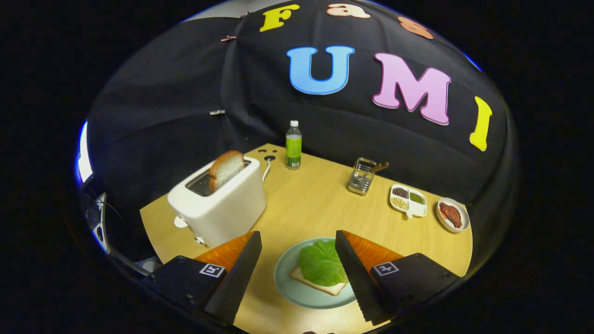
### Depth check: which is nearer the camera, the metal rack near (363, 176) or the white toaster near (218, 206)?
The white toaster sits closer.

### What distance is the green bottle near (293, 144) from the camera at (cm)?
Maybe 57.3 centimeters.

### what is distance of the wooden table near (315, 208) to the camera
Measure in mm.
Depth: 434 millimeters.

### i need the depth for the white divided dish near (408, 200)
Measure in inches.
Roughly 17.2 inches from the viewpoint.

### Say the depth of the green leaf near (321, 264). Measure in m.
About 0.231 meters from the camera.

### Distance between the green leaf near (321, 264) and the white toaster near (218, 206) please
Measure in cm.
About 21.7 centimeters, straight-line.

